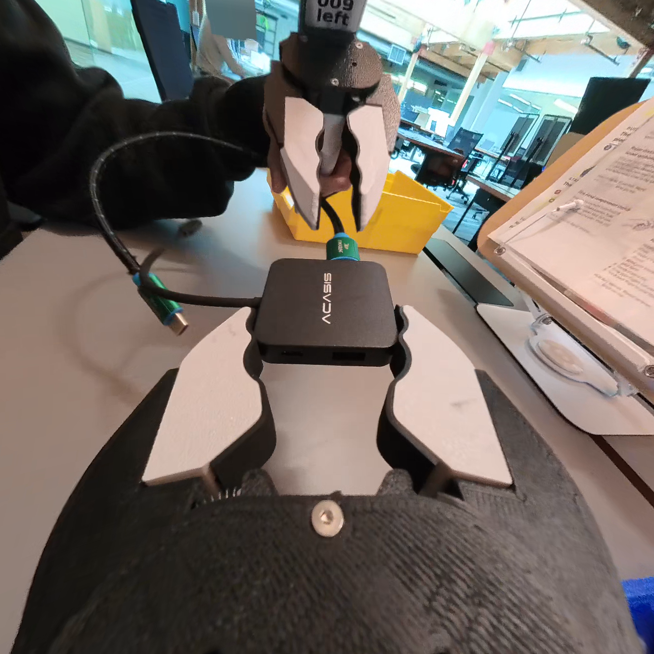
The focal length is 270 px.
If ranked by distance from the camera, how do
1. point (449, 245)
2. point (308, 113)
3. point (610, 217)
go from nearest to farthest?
point (308, 113) < point (610, 217) < point (449, 245)

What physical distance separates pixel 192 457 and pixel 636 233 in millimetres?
419

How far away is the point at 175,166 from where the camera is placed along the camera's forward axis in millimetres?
296

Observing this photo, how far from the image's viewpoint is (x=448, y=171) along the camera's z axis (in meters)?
3.39

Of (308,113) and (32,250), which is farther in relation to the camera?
(32,250)

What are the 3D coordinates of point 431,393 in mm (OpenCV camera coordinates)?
(31, 19, 81)

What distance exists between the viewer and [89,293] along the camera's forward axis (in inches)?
9.97

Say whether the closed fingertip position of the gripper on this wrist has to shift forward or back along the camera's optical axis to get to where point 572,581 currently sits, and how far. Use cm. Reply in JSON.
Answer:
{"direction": "back", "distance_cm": 9.9}

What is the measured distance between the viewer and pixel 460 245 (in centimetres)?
69.1

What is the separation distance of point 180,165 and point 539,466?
1.228 feet

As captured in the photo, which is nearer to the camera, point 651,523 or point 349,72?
point 349,72

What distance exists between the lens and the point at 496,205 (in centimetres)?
193.2

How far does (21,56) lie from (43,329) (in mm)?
222

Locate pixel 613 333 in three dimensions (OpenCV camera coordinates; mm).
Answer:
(256, 6, 245)

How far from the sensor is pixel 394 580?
43 millimetres

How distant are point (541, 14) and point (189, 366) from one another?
8.10 m

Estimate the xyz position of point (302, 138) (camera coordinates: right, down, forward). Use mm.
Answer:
(-16, -125, 182)

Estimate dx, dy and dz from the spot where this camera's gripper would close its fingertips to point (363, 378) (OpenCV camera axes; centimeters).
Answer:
(3.6, 5.9, 12.6)

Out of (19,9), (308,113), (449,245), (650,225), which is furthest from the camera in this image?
(449,245)

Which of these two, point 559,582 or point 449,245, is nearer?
point 559,582

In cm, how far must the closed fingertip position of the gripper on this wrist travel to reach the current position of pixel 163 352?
16.4

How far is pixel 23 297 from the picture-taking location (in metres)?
0.23

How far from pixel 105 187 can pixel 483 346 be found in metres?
0.49

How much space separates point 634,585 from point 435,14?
24.765ft

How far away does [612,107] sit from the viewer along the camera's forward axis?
1298 mm

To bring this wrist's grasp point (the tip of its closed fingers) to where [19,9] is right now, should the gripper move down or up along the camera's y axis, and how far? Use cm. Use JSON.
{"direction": "up", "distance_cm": 24.8}

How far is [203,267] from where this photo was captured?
1.082 ft
